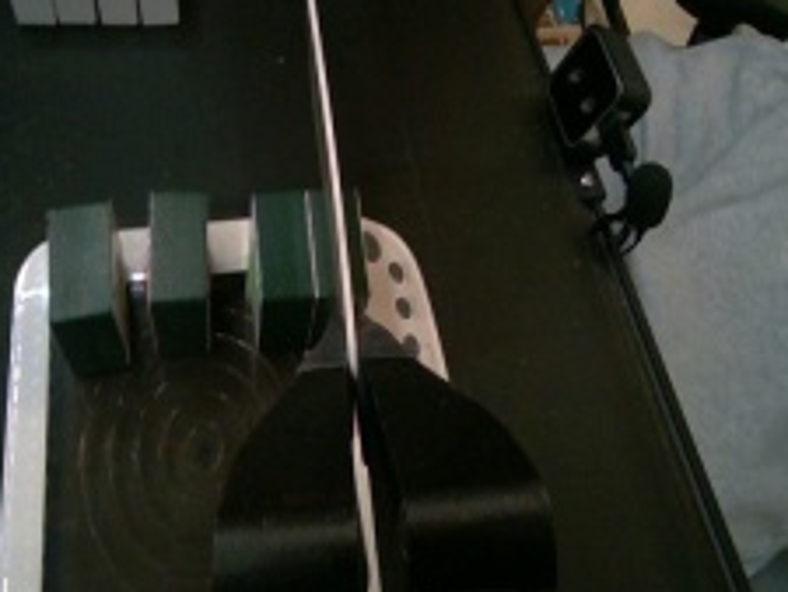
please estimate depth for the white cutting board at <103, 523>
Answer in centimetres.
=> Depth: 19.7 cm.
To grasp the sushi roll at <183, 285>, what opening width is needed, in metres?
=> I'd put it at 0.020 m.
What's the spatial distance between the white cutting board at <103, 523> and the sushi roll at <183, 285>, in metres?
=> It comes to 0.071 m.
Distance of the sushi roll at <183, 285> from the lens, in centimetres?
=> The camera is 19.7 cm from the sushi roll at <183, 285>.
